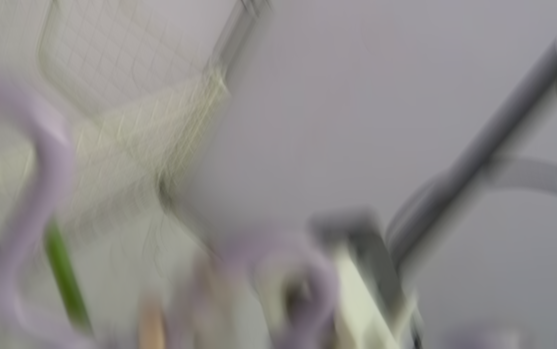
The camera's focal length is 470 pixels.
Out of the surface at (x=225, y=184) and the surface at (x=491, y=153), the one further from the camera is the surface at (x=225, y=184).
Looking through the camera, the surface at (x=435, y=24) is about 653mm away.
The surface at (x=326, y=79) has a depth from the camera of 722mm.
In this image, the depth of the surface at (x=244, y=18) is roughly 716mm.
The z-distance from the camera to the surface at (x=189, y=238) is 791mm.
